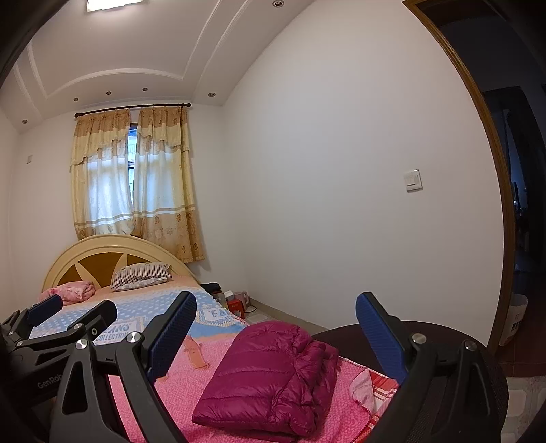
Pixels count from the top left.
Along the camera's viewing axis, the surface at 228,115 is 2.28 metres out.
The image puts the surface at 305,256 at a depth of 1.51 metres.
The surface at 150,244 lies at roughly 1.85 metres from the camera.
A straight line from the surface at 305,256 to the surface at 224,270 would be 1.20 metres long.
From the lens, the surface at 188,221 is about 2.13 metres away.
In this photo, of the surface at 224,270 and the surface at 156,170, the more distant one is the surface at 224,270.
